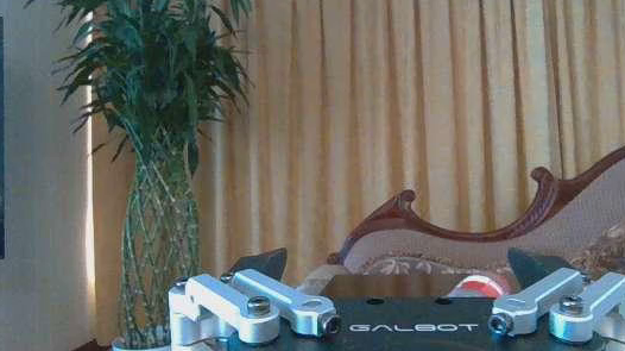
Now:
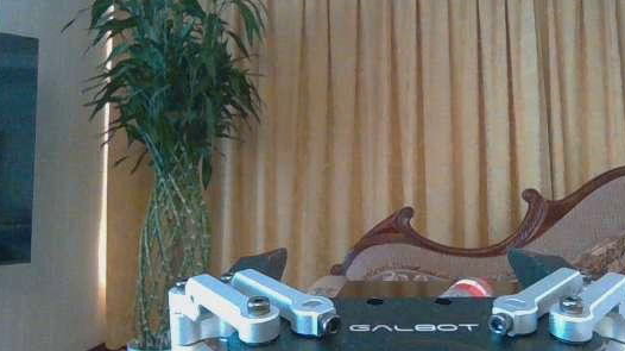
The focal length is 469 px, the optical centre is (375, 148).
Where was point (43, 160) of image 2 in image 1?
[19, 149]
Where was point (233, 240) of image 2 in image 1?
[226, 231]
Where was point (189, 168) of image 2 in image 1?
[173, 154]
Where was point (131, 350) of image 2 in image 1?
[116, 349]
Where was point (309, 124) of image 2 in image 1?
[303, 105]
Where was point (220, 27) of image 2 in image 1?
[201, 2]
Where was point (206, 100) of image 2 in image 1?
[188, 81]
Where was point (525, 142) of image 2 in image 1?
[533, 118]
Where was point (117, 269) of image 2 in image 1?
[105, 262]
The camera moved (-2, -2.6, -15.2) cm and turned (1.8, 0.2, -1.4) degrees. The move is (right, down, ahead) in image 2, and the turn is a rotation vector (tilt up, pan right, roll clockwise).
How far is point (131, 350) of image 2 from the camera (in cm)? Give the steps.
Match in image 1: (116, 349)
Lens distortion: small
Without the rotation = (116, 349) rotated by (-1.8, -0.2, 1.4) degrees = (105, 361)
Parallax in x = 105 − 131 = -26 px
Pixels from centre = 105 − 375 = -270 px
Depth = (focal length × move right − pixels from centre × move ahead) ÷ parallax = (469 × (-2) − (-270) × (-15.2)) ÷ (-26) = (-938 − 4104) ÷ (-26) = -5042 ÷ (-26) = 193.9 cm
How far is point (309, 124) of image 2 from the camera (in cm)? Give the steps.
Match in image 1: (303, 105)
Lens distortion: small
Without the rotation = (303, 105) rotated by (-1.8, -0.2, 1.4) degrees = (302, 118)
Parallax in x = 302 − 309 = -7 px, too small to triangulate
Depth ≈ 272.0 cm
